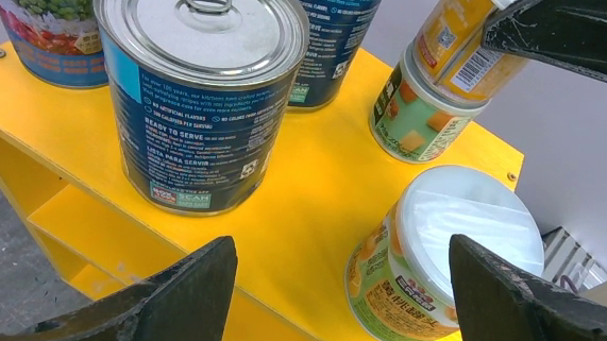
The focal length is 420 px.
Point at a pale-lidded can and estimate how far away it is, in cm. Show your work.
Position in the image: (204, 32)
Opposite edges: (112, 93), (302, 57)
Apparent span = √((302 − 112)² + (93 − 57)²) = 193 px
True span ≈ 8.2 cm
Depth = focal length × true span / apparent span = 420 × 8.2 / 193 = 17.8 cm
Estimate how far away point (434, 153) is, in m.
0.307
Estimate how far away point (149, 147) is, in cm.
18.8
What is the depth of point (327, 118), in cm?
31.4
